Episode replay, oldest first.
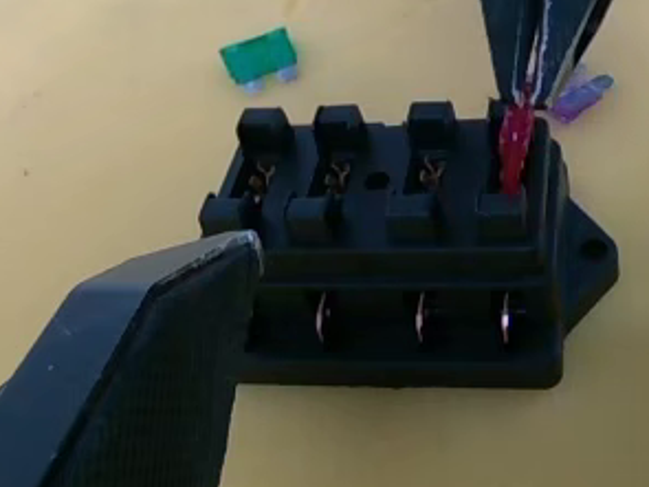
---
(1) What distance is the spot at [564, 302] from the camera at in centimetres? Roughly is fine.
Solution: 15 cm
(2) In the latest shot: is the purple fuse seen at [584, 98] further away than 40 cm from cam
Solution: no
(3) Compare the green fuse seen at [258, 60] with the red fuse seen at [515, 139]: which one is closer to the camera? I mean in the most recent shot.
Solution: the red fuse
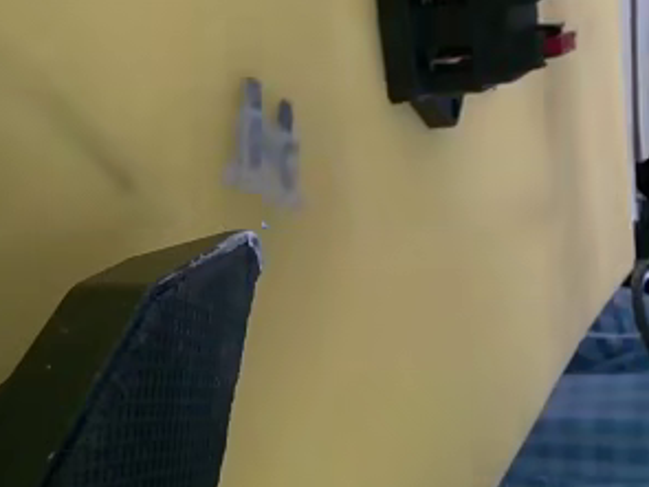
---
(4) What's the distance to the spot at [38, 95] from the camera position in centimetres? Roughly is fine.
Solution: 9 cm
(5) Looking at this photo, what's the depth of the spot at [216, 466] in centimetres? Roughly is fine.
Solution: 9 cm
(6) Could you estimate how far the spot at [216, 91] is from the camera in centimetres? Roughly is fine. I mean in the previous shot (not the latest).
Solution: 23 cm
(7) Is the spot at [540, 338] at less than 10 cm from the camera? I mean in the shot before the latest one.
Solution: no
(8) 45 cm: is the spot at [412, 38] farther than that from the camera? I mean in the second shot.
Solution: no
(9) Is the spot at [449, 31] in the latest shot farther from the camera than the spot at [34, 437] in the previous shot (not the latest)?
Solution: yes
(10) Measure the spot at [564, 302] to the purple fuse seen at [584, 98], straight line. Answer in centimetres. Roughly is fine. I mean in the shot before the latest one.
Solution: 6 cm
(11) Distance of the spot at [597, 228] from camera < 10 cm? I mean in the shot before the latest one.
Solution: no
